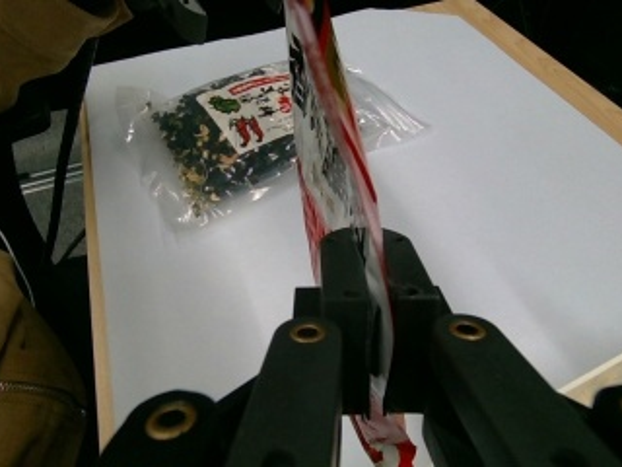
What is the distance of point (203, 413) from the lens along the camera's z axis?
0.186 ft

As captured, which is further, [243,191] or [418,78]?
[418,78]

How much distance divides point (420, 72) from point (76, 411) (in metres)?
0.500

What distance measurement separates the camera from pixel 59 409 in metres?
0.346

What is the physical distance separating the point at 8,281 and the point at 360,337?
0.401m

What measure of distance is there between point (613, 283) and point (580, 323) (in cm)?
5.2

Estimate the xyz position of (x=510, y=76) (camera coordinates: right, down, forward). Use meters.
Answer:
(0.239, -0.187, 0.495)

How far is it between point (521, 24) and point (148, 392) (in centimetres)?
161.5

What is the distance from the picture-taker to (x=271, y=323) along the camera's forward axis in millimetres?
316

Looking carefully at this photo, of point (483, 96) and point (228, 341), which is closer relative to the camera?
point (228, 341)

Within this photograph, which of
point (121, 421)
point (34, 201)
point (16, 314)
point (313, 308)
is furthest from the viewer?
point (34, 201)

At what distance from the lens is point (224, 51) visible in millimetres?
548

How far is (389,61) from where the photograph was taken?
522 mm

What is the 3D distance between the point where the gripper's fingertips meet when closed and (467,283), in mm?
246

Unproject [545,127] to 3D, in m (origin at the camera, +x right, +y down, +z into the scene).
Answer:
(0.248, -0.112, 0.436)

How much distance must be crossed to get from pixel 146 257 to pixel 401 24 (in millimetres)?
460

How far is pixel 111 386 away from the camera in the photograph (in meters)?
0.295

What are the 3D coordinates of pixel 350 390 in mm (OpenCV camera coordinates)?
(8, 29, 79)

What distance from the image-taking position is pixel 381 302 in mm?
79

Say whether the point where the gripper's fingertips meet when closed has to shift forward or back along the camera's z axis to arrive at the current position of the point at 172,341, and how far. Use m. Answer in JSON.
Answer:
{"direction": "forward", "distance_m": 0.200}

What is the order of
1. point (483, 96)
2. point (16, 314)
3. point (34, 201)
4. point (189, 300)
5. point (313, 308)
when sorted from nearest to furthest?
point (313, 308) → point (189, 300) → point (16, 314) → point (483, 96) → point (34, 201)

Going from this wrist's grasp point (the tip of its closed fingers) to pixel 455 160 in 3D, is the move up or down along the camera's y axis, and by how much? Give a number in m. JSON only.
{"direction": "up", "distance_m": 0.079}

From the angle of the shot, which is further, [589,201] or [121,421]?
[589,201]

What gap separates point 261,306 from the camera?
326mm

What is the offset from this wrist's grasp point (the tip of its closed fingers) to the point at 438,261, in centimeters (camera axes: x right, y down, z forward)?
(9.1, 1.7, 23.0)

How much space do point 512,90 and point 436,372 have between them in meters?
0.497

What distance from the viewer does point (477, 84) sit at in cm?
48.7
